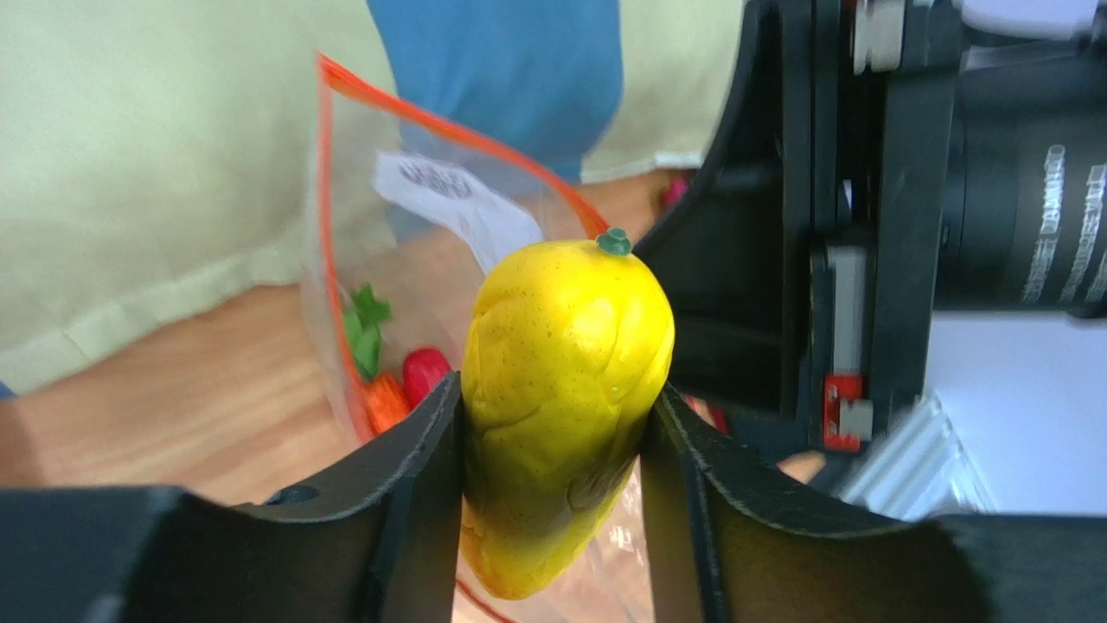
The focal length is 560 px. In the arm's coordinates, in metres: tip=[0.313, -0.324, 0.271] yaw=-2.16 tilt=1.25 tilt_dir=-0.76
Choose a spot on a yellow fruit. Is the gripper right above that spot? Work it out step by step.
Yellow fruit: at (566, 360)
Where the gripper would land: (558, 388)
Error right in the image ≈ -0.020 m
Error up in the image ≈ -0.005 m, ignoring height (the point only appears above the landing spot because of the viewpoint)
Image right, in the arm's axes = (cos(yaw), sin(yaw)) = (cos(-2.16), sin(-2.16)) = (-0.556, -0.831)
Image up, in the arm's axes = (-sin(yaw), cos(yaw)) = (0.831, -0.556)
Move = error right * image right + error up * image up = -0.020 * (-0.556, -0.831) + (-0.005) * (0.831, -0.556) = (0.007, 0.019) m
Goal = tip + move = (0.313, -0.324) + (0.007, 0.019) = (0.320, -0.305) m
Length of the move = sqrt(0.007^2 + 0.019^2) = 0.02025 m
Lined up (within 0.02 m)? 0.02025 >= 0.02, so no
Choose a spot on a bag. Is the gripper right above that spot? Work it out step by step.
Bag: at (417, 265)
Where the gripper would land: (558, 388)
Error right in the image ≈ 0.012 m, ignoring height (the point only appears left of the landing spot because of the viewpoint)
Error up in the image ≈ 0.138 m
Image right, in the arm's axes = (cos(yaw), sin(yaw)) = (cos(-2.16), sin(-2.16)) = (-0.556, -0.831)
Image up, in the arm's axes = (-sin(yaw), cos(yaw)) = (0.831, -0.556)
Move = error right * image right + error up * image up = 0.012 * (-0.556, -0.831) + 0.138 * (0.831, -0.556) = (0.108, -0.087) m
Goal = tip + move = (0.313, -0.324) + (0.108, -0.087) = (0.421, -0.411) m
Length of the move = sqrt(0.108^2 + (-0.087)^2) = 0.139 m
Lined up (within 0.02 m)? 0.139 >= 0.02, so no
